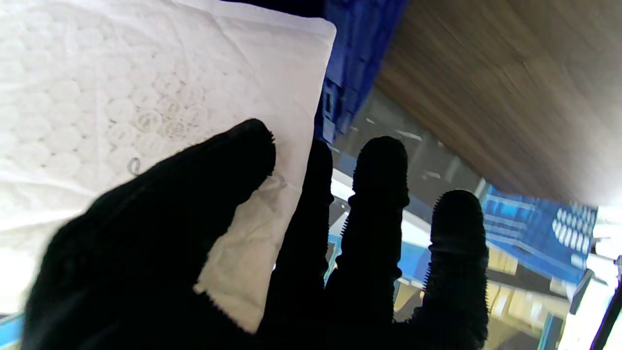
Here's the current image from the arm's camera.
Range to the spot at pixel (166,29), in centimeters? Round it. 12 cm
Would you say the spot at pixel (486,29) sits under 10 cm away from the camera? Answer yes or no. No
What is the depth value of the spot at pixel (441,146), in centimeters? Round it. 49 cm
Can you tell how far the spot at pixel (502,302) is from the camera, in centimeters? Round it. 52 cm
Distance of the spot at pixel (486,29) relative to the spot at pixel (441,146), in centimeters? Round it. 28 cm
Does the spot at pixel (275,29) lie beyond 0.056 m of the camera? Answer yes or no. Yes
